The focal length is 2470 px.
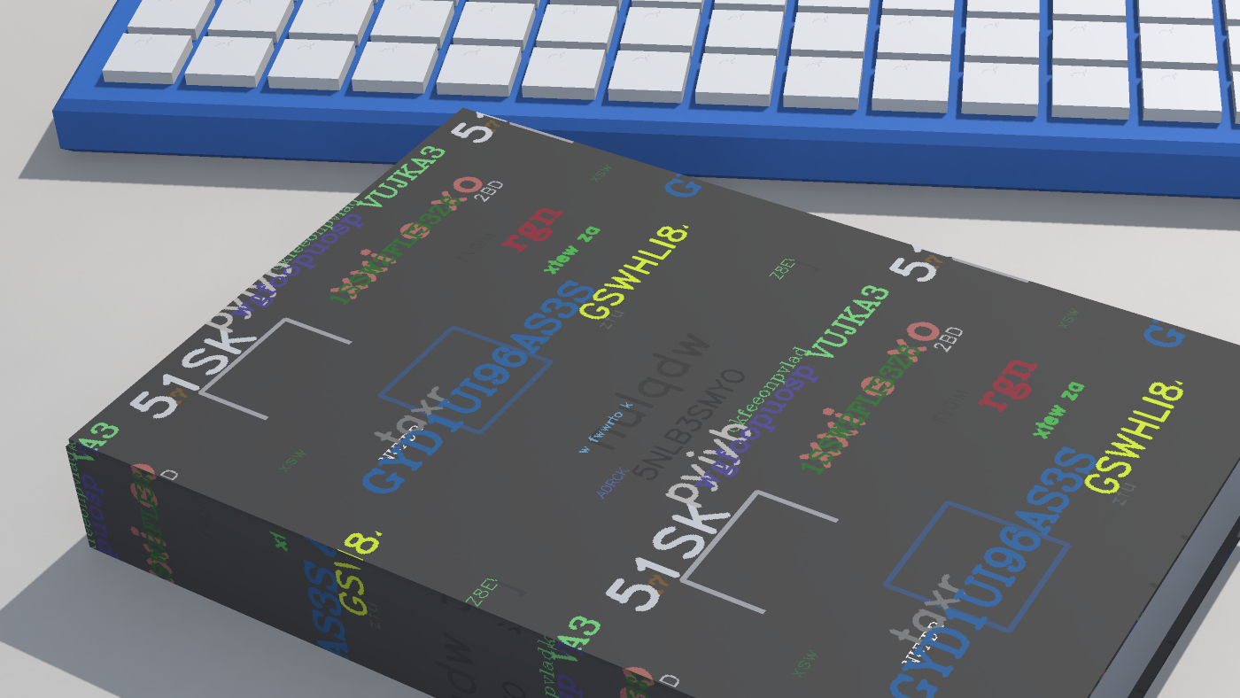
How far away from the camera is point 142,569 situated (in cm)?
44.5

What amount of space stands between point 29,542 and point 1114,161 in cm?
23.4

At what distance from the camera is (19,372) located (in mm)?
492

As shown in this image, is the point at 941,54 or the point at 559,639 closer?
the point at 559,639

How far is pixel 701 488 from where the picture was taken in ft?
1.370

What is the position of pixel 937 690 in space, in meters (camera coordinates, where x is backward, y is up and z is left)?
(-0.378, -0.052, -0.049)

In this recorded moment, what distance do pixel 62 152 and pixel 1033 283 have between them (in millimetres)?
226

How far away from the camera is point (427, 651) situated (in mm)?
410

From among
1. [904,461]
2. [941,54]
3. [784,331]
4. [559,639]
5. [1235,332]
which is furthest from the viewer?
[941,54]

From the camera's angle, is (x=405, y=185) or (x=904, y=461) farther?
(x=405, y=185)

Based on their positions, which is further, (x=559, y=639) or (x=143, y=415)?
(x=143, y=415)

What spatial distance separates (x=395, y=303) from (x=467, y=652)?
0.278ft

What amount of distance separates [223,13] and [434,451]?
0.178 metres

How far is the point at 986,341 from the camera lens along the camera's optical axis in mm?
446

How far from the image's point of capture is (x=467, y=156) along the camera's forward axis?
0.501m

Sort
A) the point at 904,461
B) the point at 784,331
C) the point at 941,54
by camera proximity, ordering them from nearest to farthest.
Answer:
the point at 904,461, the point at 784,331, the point at 941,54

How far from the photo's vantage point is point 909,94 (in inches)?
20.76

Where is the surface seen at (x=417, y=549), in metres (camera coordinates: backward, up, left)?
(-0.409, -0.033, 0.034)

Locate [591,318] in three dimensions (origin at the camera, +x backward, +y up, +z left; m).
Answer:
(-0.456, 0.006, 0.005)

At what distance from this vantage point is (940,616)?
39.1 centimetres

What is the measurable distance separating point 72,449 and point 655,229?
4.69 inches

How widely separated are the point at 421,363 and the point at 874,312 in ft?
0.275

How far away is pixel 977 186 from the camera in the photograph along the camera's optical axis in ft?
1.725
